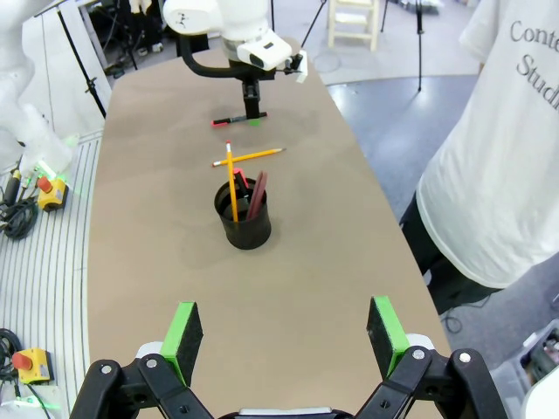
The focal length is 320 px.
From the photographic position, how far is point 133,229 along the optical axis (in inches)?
22.89

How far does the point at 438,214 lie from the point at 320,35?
2713 millimetres

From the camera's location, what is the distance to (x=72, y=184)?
0.822 meters

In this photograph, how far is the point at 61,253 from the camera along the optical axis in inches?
27.84

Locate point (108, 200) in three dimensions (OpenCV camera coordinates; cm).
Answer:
(-37.2, -3.8, 62.1)

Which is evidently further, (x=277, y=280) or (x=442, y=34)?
(x=442, y=34)

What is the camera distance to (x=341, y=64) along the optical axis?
94.65 inches

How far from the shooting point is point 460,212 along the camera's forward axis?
54.6 centimetres

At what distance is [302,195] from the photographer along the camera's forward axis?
601mm

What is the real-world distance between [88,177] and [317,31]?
2.730 m

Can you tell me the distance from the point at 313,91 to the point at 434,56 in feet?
8.189

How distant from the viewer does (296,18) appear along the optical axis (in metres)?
2.789

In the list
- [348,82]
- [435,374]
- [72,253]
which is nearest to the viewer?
[435,374]

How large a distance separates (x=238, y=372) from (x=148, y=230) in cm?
31.5

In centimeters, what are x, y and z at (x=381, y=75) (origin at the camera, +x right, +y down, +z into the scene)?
(82.0, -115.4, 230.4)

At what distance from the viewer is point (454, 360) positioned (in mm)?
84

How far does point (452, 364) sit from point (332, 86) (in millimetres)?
2416

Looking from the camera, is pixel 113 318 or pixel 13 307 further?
pixel 13 307

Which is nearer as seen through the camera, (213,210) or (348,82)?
(213,210)

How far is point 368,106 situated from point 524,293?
159.5 centimetres

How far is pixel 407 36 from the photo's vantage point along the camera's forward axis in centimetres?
268.7

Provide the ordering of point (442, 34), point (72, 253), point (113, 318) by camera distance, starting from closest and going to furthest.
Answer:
point (113, 318) < point (72, 253) < point (442, 34)

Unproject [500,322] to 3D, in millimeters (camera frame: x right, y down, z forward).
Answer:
(1105, 525, 1262)
